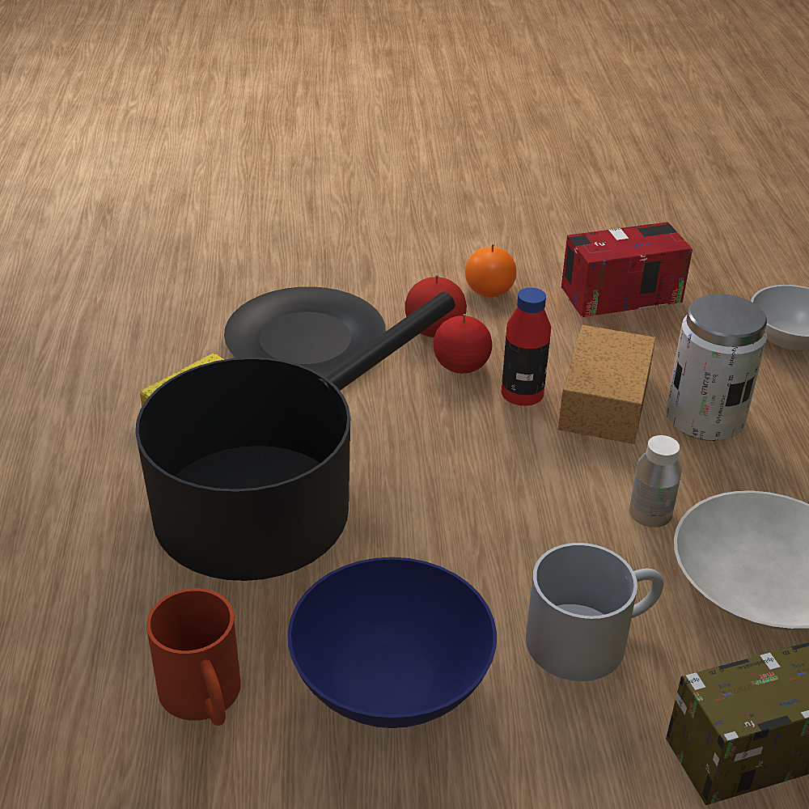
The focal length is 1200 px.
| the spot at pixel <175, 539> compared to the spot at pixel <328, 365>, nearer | The spot at pixel <175, 539>. |
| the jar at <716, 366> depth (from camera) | 1.231 m. |
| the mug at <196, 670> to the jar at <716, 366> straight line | 0.610 m. |
